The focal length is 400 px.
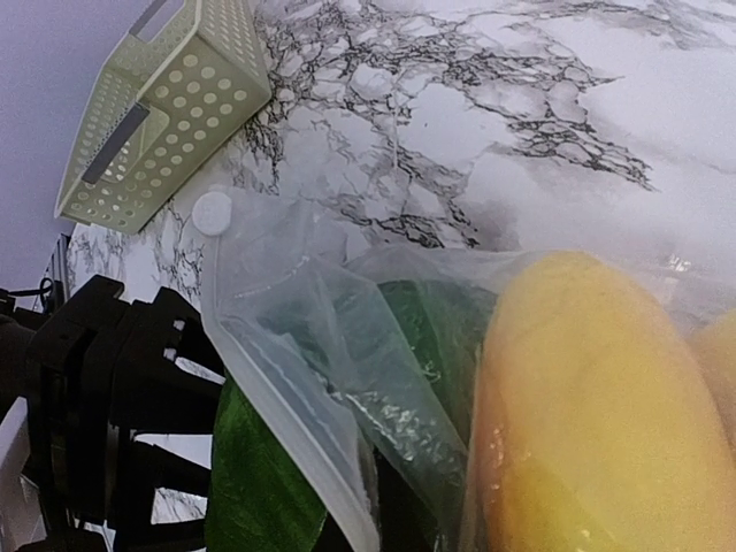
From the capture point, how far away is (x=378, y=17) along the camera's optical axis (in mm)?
235

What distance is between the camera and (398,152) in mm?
192

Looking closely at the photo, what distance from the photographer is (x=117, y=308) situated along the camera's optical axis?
0.387 feet

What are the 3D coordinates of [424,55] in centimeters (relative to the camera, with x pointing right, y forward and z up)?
(3.8, 20.2, 12.4)

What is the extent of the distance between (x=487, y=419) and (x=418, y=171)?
0.379ft

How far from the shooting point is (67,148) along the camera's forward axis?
18.80 inches

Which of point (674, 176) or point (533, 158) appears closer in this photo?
point (674, 176)

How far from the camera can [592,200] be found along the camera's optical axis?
0.134 meters

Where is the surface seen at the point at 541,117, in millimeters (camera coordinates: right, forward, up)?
(81, 154, 69)

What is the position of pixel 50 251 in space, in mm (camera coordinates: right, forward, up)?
(-547, 556, 38)

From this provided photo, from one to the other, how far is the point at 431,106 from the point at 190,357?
162 millimetres

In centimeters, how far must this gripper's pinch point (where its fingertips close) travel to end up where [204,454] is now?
15.7

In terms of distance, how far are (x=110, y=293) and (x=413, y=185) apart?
137 mm

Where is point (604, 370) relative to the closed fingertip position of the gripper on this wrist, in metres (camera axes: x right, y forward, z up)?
(0.075, 0.011, 0.021)

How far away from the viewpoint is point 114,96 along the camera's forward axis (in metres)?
0.393

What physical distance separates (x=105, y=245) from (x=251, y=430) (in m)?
0.390

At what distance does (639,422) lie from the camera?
9.3cm

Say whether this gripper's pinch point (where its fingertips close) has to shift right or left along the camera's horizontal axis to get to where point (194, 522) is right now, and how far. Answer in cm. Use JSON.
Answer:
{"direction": "left", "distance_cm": 6.9}

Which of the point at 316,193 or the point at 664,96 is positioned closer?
the point at 664,96

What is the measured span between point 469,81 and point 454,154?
0.149ft

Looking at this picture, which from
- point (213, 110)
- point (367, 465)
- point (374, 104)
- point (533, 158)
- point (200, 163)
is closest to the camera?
point (367, 465)

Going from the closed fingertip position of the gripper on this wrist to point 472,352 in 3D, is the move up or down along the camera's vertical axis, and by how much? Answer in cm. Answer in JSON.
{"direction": "up", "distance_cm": 2.5}

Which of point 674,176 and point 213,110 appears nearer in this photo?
point 674,176

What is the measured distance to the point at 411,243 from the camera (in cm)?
17.2

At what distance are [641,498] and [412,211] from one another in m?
0.146

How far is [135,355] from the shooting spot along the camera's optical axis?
0.318 ft

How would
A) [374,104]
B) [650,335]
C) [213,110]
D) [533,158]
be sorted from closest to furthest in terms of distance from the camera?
[650,335], [533,158], [374,104], [213,110]
